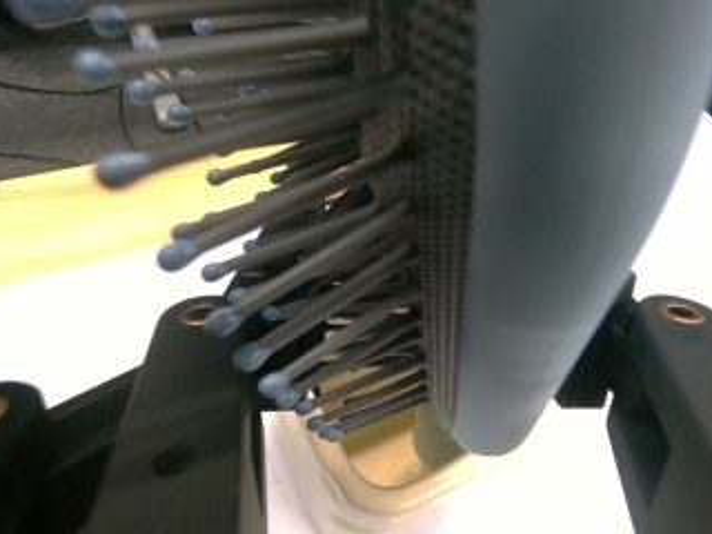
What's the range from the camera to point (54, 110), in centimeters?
131.1
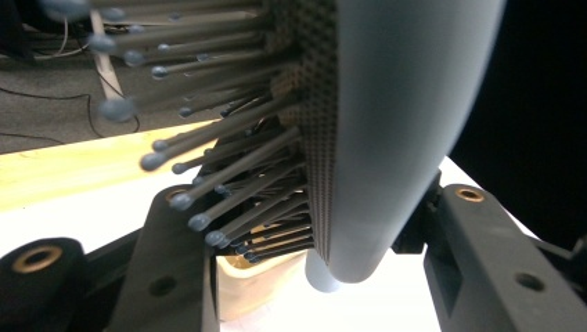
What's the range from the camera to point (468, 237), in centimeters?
6.4
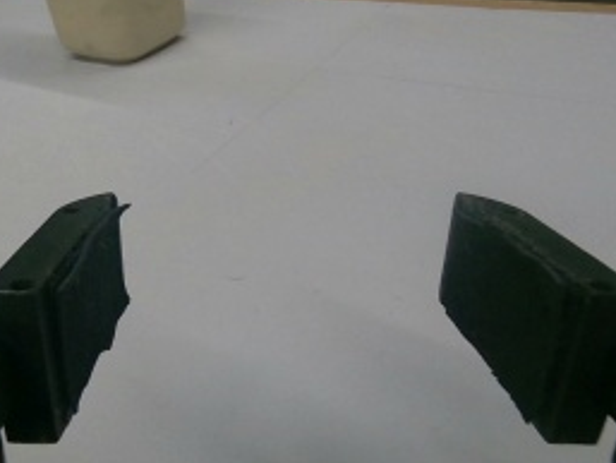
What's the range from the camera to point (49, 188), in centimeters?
23.7
